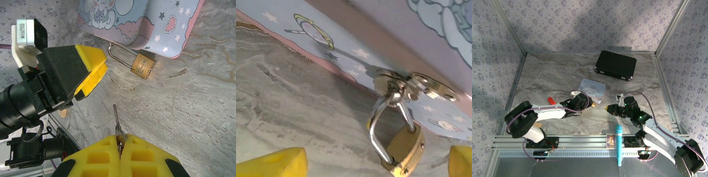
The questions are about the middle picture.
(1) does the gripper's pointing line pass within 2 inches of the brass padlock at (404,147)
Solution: Yes
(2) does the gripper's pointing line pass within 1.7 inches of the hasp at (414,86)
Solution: Yes
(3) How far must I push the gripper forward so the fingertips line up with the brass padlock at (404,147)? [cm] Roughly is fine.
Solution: 3 centimetres
